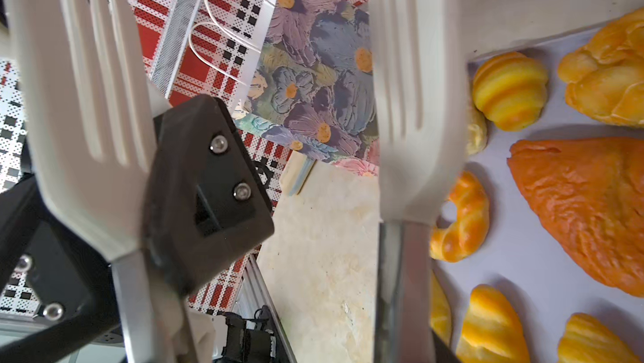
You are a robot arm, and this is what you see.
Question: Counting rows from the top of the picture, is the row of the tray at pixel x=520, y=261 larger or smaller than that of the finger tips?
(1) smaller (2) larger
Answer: 1

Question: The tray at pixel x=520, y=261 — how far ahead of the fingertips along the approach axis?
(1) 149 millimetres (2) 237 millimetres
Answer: 1

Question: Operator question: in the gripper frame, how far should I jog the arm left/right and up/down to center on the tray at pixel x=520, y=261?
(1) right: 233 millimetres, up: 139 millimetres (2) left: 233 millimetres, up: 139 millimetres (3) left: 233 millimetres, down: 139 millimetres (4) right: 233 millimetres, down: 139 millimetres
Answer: 4

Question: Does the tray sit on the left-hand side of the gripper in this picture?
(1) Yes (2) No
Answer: 2

